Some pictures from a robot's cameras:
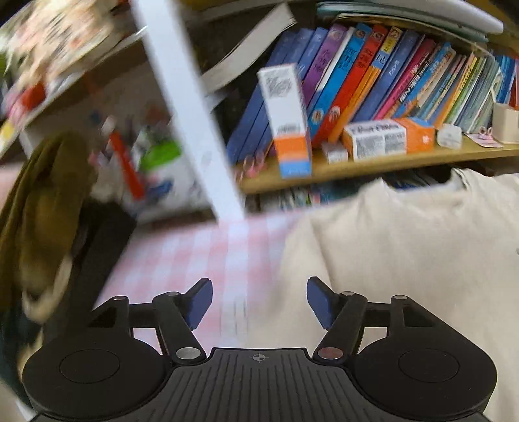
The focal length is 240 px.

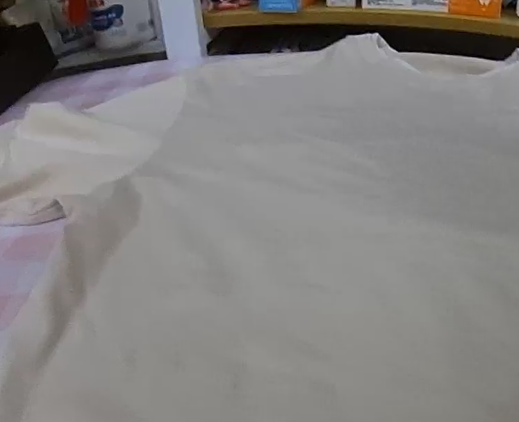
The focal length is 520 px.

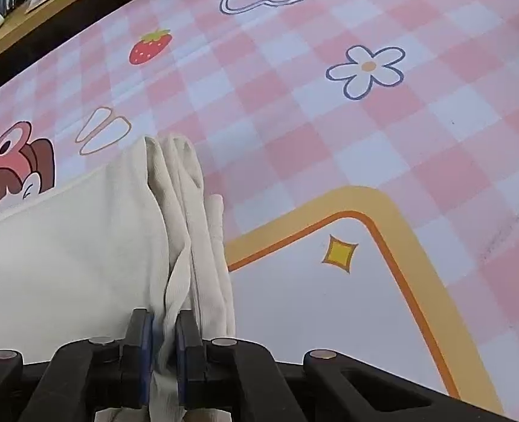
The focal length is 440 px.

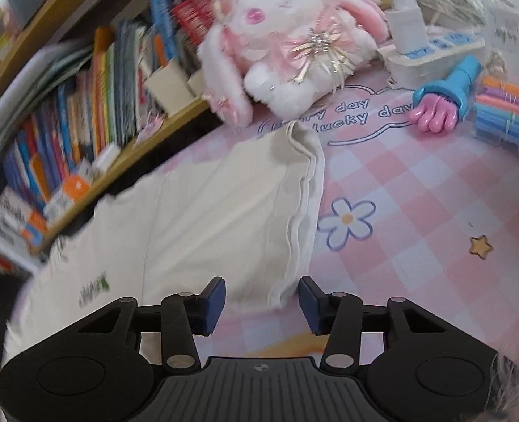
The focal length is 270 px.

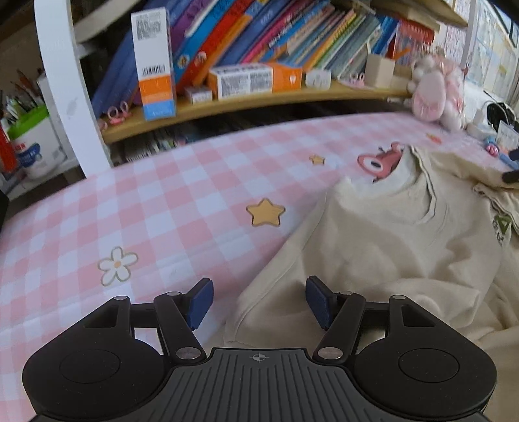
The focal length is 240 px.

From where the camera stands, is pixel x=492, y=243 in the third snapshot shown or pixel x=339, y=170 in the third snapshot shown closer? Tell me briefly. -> Closer: pixel x=492, y=243 in the third snapshot shown
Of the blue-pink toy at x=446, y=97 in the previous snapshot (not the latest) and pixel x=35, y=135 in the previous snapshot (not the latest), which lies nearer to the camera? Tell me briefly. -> The blue-pink toy at x=446, y=97 in the previous snapshot (not the latest) is in front.
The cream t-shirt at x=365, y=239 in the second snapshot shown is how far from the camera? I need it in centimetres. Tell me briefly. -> Roughly 25.9 cm from the viewpoint.
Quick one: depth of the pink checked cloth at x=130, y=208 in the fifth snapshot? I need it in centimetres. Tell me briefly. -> I'd estimate 22.8 cm.
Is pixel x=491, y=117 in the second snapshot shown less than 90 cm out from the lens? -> yes
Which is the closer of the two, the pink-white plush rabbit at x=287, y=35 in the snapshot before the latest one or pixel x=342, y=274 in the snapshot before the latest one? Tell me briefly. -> Pixel x=342, y=274 in the snapshot before the latest one, it seems.
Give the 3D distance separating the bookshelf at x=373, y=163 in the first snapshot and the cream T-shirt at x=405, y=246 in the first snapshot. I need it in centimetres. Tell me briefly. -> Around 16.0 cm, point to point.
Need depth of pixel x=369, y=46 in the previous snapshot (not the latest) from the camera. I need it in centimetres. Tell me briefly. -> Estimated at 24.6 cm.
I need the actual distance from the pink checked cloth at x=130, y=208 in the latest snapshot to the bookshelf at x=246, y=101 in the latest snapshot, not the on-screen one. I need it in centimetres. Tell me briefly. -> Around 21.7 cm, point to point.
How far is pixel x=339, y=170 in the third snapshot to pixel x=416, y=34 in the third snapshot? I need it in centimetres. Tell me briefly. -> Best guess: 9.8 cm.
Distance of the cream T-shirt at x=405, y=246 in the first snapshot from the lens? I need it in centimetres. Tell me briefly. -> 19.8 cm.
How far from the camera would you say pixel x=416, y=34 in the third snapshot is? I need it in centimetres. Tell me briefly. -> It's 22.5 cm away.
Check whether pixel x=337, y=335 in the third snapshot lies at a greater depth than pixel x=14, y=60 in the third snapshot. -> no
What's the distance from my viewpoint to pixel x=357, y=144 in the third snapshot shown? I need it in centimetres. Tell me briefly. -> 20.0 cm.
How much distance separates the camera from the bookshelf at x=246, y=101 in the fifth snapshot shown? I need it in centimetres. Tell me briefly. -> It's about 31.6 cm away.
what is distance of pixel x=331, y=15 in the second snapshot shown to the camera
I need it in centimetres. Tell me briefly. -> 51.0 cm.
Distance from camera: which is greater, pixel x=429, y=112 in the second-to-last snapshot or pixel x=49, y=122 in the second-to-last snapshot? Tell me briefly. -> Pixel x=49, y=122 in the second-to-last snapshot is the farther one.
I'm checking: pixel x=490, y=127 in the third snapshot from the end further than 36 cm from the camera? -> no
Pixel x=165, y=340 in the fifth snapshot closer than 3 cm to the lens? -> no
